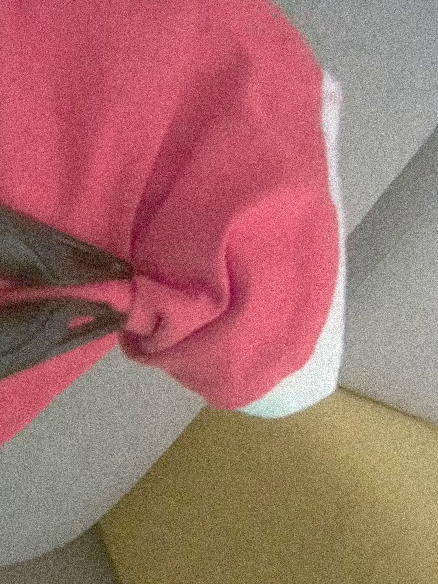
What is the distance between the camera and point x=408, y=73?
roughly 11.5 in
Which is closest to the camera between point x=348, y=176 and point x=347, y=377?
point x=348, y=176
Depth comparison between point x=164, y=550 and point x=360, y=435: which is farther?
point x=360, y=435
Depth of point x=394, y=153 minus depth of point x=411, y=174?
roughly -5.3 in
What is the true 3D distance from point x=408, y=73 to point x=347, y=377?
roughly 17.9 in
